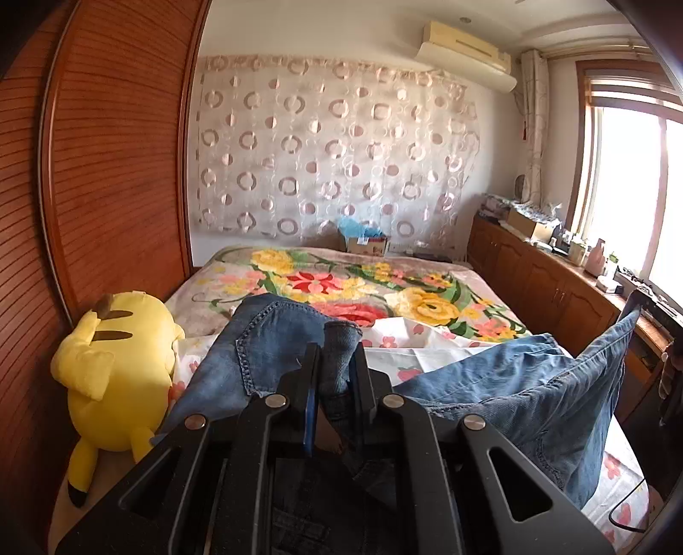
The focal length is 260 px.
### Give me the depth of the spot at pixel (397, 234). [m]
Approx. 2.029 meters

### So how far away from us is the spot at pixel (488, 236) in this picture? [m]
Approx. 1.844 meters

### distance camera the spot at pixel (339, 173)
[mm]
Approx. 1813 millimeters

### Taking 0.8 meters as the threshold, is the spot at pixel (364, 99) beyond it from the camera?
Yes

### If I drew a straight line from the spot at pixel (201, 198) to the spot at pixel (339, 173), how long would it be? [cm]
Approx. 108.3 centimeters

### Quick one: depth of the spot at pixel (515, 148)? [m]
Approx. 1.705 meters

